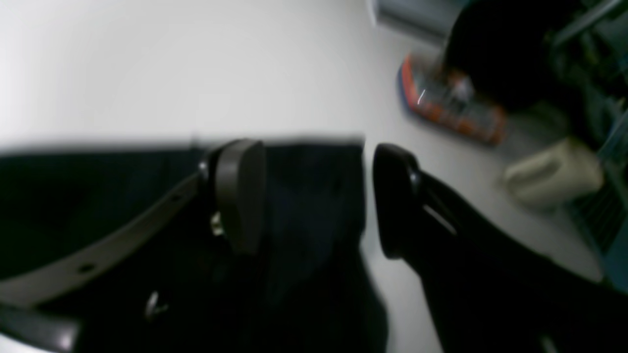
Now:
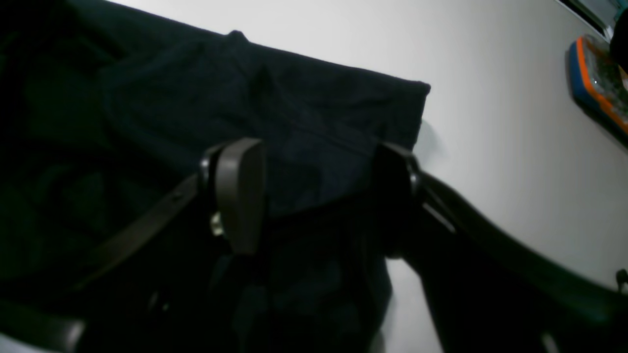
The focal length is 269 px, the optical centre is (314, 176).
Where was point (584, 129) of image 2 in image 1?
[419, 141]
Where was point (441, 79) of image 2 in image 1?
[276, 122]
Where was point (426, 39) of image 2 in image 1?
[257, 85]
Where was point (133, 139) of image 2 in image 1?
out of view
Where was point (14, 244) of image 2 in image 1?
out of view
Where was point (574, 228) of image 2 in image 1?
hidden
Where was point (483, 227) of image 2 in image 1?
on the gripper
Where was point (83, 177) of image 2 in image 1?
out of view
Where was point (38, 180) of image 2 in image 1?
out of view
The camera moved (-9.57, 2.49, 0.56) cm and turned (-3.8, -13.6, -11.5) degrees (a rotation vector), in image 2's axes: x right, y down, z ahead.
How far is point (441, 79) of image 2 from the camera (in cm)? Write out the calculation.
Same point in image 1: (276, 122)
Lens distortion: small
With the camera's turn undone = (276, 122) rotated by (3.8, 13.6, 11.5) degrees = (353, 103)
Shift in x = 353 - 441 = -88 px
Pixels from centre = 353 - 314 = 39 px
Depth = (focal length × move right - pixels from centre × move ahead) / shift = (269 × (-9.57) - 39 × 0.56) / (-88) = (-2574.33 - 21.84) / (-88) = -2596.17 / (-88) = 29.5 cm
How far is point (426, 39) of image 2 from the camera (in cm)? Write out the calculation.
Same point in image 1: (257, 85)
Lens distortion: small
With the camera's turn undone = (257, 85) rotated by (3.8, 13.6, 11.5) degrees = (342, 63)
Shift in x = 342 - 426 = -84 px
Pixels from centre = 342 - 314 = 28 px
Depth = (focal length × move right - pixels from centre × move ahead) / shift = (269 × (-9.57) - 28 × 0.56) / (-84) = (-2574.33 - 15.68) / (-84) = -2590.01 / (-84) = 30.8 cm
